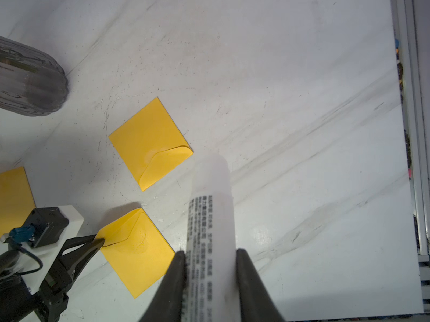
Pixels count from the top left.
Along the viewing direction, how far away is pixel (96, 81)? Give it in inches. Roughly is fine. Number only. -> 12
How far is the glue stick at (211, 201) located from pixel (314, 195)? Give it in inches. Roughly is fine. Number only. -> 10
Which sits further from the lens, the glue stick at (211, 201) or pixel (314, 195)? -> pixel (314, 195)
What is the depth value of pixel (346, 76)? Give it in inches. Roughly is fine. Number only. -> 11
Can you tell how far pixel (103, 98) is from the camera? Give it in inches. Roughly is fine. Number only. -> 12
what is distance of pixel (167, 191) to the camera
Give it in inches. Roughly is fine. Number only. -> 12
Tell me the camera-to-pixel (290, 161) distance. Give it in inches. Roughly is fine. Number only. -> 12
